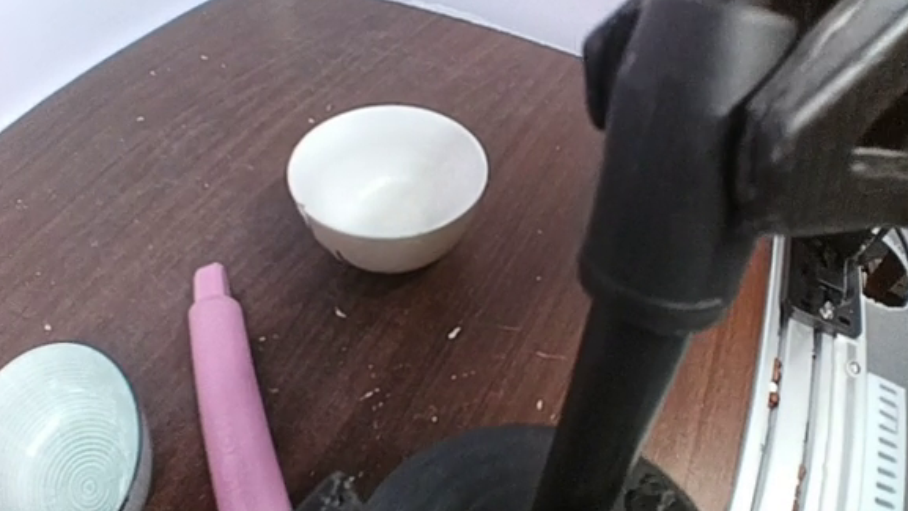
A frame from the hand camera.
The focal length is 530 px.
A sideways reach starts at the pale ribbed disc and ends at the pink microphone. Which image direction is that, right or left?

Right.

Annotating this image, I draw a line starting at the pink microphone and ending at the gripper. Does it head left or right?

Right.

Once the picture is rotated 180 degrees, which would have the smaller top-origin y pixel value, the pale ribbed disc or the pink microphone?

The pink microphone.

To move the pale ribbed disc closer to the middle of the picture, which way would it have to go, left or right?

Right.

